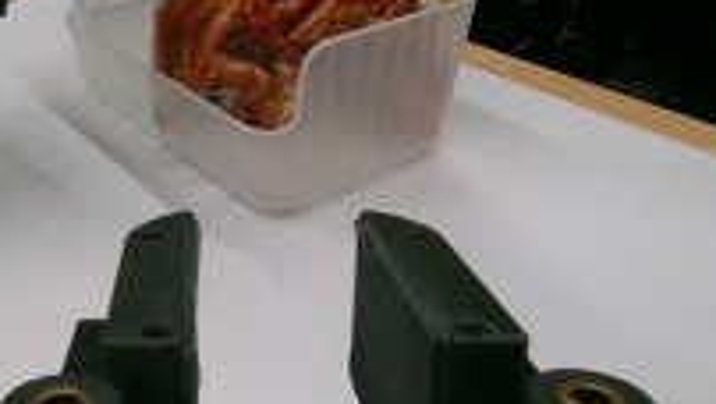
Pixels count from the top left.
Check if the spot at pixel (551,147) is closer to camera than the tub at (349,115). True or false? False.
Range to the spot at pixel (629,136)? 47 centimetres.
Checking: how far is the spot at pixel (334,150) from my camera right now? 38 centimetres.
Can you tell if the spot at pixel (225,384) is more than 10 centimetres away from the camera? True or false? True.
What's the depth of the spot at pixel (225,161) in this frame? 38 centimetres.
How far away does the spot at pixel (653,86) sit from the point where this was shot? 211 centimetres.
